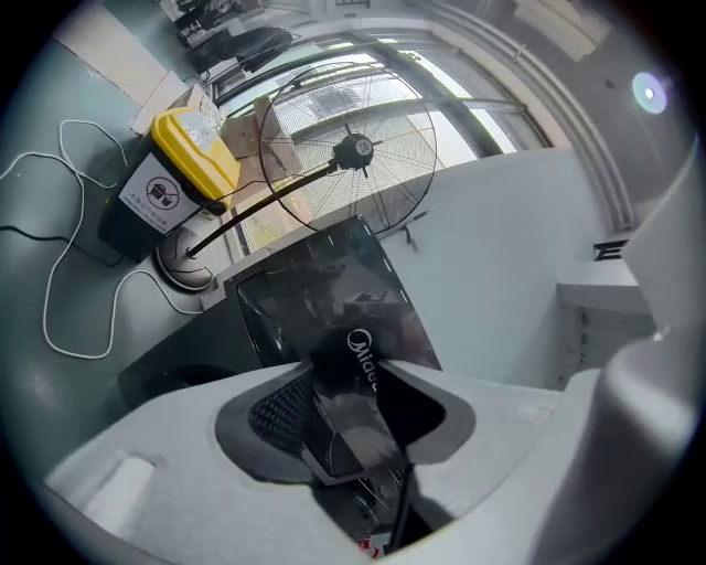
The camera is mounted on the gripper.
camera-to-glossy dark panel distance (millimeters): 104
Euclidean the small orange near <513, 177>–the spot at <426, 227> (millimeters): not in this picture
distance from the spot at <468, 202> to the spot at <416, 246> (millimeters): 498
